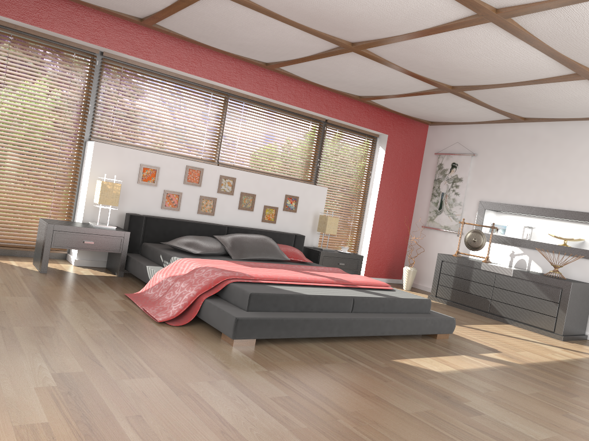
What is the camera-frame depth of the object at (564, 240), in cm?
595.6
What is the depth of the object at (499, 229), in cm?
665.0
